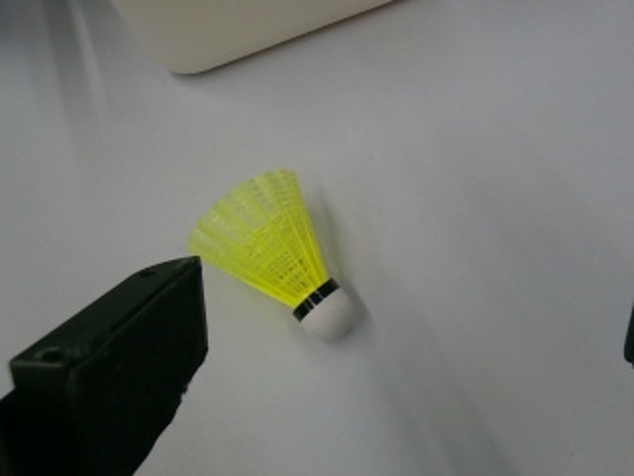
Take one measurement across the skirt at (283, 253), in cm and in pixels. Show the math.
Physical size ≈ 5.9 cm
Edge pixels: (226, 196), (317, 287)
Size in pixels = √((317 − 226)² + (287 − 196)²) = 129 px
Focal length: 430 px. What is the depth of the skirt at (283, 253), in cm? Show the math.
Distance from the camera = focal length × physical size ÷ size in pixels = 430 × 5.9 ÷ 129 = 19.7 cm
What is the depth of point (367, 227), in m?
0.248
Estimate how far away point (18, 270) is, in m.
0.252
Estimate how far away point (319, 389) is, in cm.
20.8
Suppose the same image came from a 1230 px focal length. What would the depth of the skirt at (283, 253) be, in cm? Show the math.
Distance from the camera = focal length × physical size ÷ size in pixels = 1230 × 5.9 ÷ 129 = 56.3 cm
